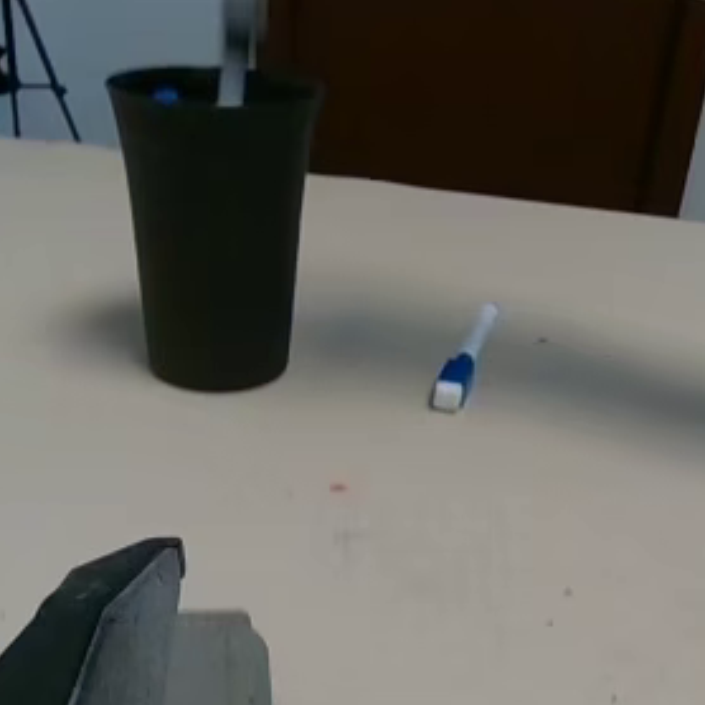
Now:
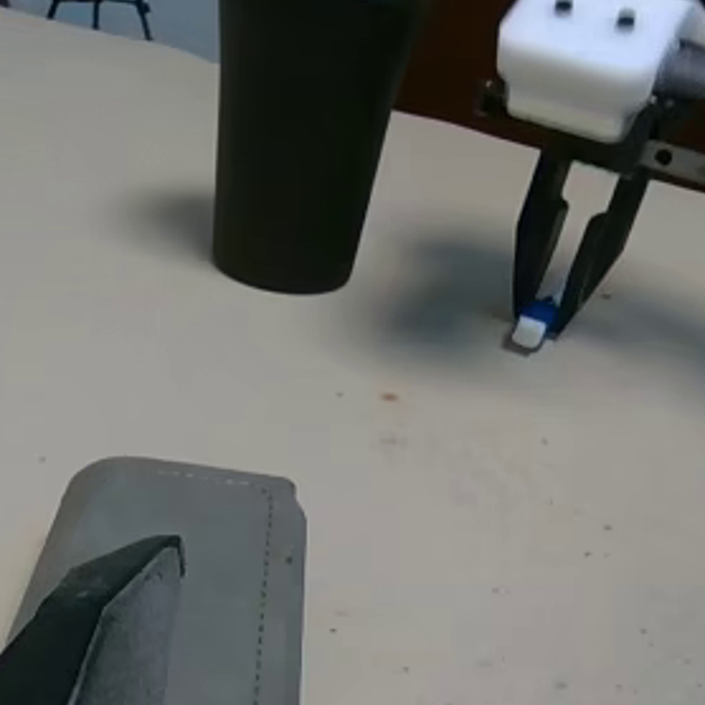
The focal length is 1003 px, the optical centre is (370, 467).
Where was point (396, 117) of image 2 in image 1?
[311, 187]
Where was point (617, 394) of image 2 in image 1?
[562, 445]
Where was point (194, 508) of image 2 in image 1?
hidden
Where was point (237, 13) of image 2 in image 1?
[134, 135]
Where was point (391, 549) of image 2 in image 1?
[356, 652]
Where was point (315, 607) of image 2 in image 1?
out of view
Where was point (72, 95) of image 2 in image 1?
out of view
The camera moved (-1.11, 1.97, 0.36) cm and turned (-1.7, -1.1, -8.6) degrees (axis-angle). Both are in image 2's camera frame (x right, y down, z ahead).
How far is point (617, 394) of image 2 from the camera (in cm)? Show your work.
Match in image 1: (562, 445)
Lens distortion: small
With the camera's turn undone = (562, 445) rotated by (1.7, 1.1, 8.6) degrees = (585, 446)
Parallax in y = 446 - 394 = 52 px
Pixels from centre = 446 - 467 = -21 px
Depth = (focal length * move down - pixels from centre * move ahead) / parallax = (1003 * 1.97 - (-21) * 0.36) / 52 = (1975.91 - (-7.56)) / 52 = 1983.47 / 52 = 38.1 cm
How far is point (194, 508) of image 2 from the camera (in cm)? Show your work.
Match in image 1: hidden, so can't triangulate
Depth by eye: about 22.5 cm
